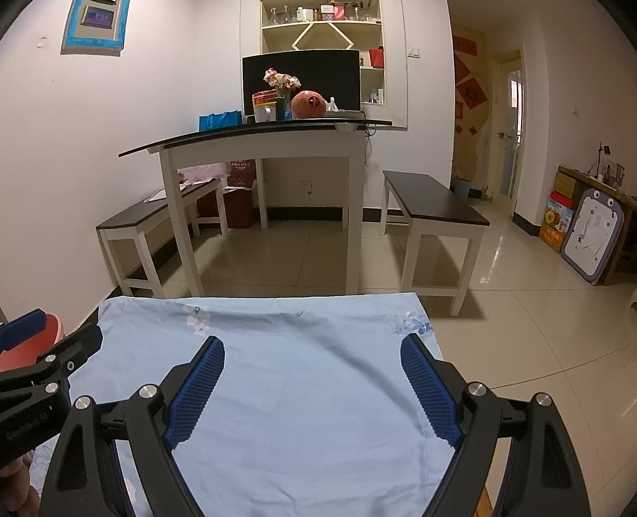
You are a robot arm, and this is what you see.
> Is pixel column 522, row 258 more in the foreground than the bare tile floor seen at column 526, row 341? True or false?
false
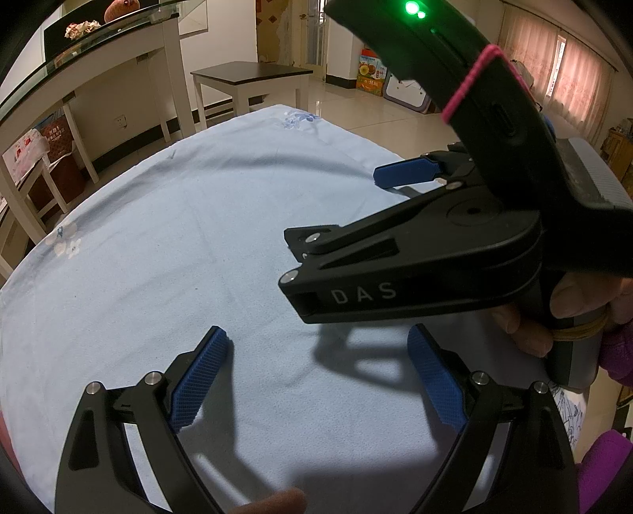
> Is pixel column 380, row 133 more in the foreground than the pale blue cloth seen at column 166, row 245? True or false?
false
